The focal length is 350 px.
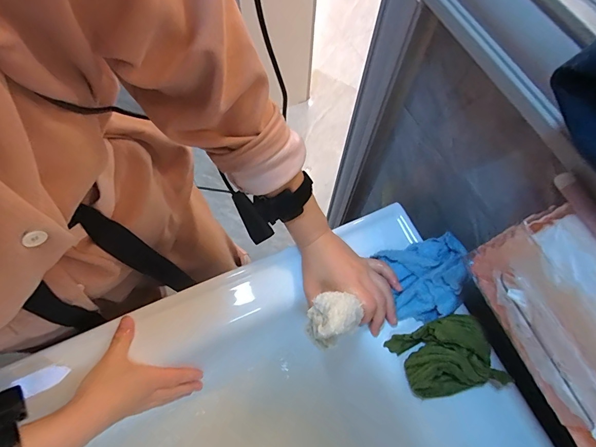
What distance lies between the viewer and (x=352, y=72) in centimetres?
168.0

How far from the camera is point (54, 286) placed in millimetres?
350

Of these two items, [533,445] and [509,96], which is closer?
[509,96]

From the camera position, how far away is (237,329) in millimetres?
477

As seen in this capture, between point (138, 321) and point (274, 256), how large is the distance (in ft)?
0.621

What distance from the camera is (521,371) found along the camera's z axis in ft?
1.347

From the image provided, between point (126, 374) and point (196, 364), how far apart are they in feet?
0.324

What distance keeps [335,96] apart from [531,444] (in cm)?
136.0

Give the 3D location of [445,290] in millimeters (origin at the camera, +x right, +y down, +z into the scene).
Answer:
(183, 83, 428)

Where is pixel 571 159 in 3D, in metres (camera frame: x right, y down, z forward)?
(0.219, -0.052, 0.276)

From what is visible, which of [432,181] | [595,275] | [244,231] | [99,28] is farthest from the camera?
[244,231]

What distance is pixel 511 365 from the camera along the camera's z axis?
0.419 meters

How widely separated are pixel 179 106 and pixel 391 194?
411mm

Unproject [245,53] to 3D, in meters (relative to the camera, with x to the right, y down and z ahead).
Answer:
(-0.044, -0.144, 0.294)

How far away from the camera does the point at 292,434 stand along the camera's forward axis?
48.5cm

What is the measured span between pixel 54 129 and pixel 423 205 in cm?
48.4

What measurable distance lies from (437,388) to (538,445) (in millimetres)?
130

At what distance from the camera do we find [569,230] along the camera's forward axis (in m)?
0.267

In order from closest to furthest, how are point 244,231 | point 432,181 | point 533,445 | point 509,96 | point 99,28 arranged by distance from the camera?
point 99,28
point 509,96
point 533,445
point 432,181
point 244,231

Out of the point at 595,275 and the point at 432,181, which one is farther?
the point at 432,181

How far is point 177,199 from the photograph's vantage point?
517 mm

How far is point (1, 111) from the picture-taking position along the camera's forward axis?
194 millimetres

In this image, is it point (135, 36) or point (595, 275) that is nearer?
point (135, 36)
